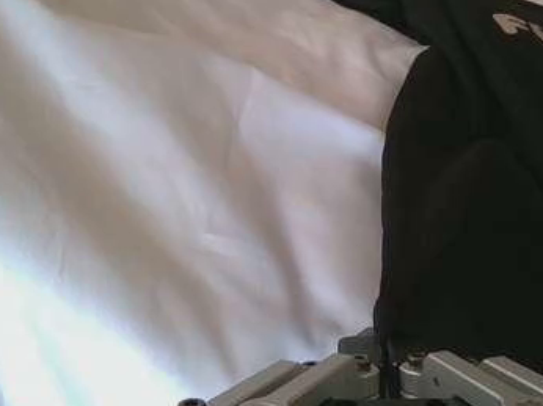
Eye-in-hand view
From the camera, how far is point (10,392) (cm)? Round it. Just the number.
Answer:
22
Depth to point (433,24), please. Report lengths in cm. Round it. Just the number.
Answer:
46
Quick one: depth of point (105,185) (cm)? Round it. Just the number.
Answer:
25
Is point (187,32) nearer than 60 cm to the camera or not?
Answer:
Yes.
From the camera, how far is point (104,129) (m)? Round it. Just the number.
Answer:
0.26
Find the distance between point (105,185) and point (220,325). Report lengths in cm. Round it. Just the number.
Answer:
7
